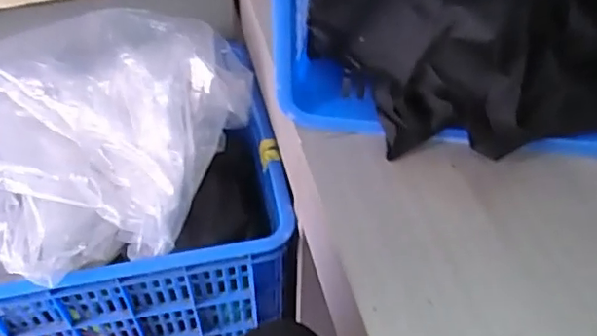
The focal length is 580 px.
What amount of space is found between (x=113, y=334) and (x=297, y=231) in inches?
12.34

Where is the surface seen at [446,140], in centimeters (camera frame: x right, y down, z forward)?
(15.0, -2.8, 59.9)

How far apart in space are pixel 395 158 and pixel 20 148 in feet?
1.62

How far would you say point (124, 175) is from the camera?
0.68 m

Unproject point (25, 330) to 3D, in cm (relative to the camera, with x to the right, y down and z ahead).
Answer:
(-34.7, 20.7, 71.8)

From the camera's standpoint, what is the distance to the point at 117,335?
79.4 centimetres

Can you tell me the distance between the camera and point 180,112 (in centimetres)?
71.6

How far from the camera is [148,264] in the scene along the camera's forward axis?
66.3 cm

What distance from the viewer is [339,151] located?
1.975ft

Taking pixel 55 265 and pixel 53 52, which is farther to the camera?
pixel 53 52

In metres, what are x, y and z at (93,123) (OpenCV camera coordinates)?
(-0.254, -0.055, 0.694)

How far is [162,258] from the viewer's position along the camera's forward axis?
2.191 feet

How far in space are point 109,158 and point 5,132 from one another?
19.5 cm

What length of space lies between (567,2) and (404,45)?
0.484ft

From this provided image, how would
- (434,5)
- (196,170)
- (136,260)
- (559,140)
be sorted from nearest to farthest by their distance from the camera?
(434,5) → (559,140) → (136,260) → (196,170)

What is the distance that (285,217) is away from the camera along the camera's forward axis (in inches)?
27.98

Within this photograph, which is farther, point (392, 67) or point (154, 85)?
point (154, 85)

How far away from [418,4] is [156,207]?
1.174 feet

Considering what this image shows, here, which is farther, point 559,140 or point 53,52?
point 53,52

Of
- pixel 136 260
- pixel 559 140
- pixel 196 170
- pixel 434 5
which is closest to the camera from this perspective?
pixel 434 5

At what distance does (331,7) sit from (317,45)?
0.142 feet

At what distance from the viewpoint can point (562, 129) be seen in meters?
0.57

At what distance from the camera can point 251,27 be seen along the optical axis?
0.84 m
